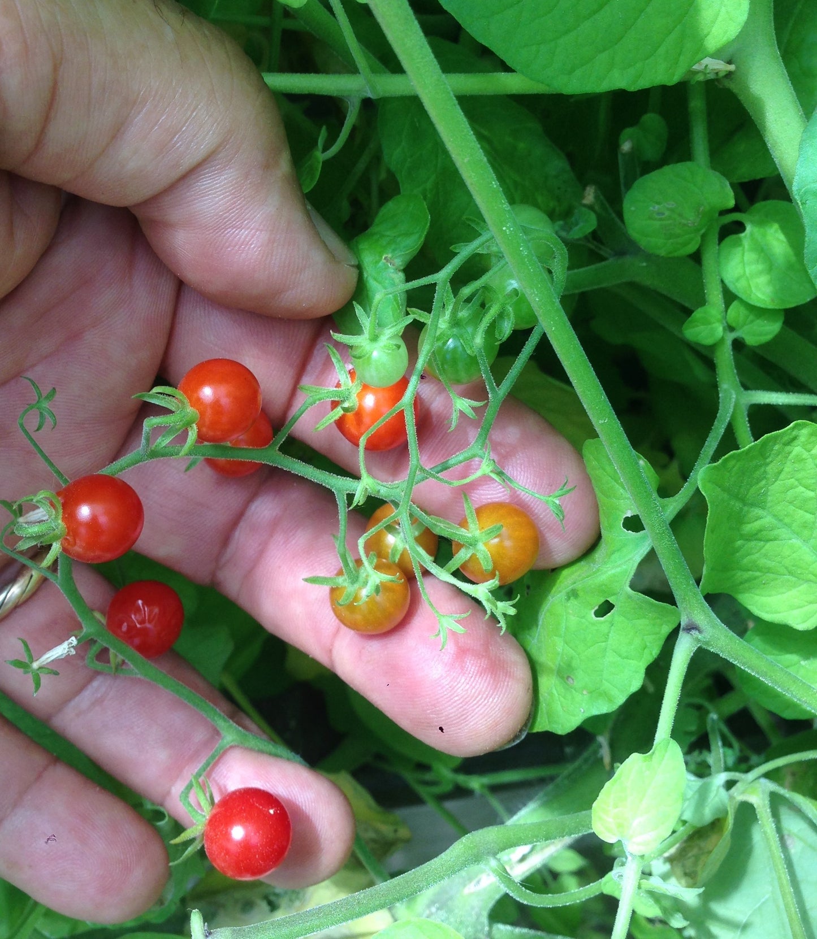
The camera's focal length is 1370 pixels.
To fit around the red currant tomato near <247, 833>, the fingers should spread 1.5 centimeters.
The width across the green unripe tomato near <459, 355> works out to 1.2 centimeters.
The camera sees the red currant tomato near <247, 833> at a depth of 23.4 centimeters.
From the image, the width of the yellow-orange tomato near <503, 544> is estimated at 1.4 centimeters.
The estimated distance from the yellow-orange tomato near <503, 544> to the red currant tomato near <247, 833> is 6.6 centimeters.
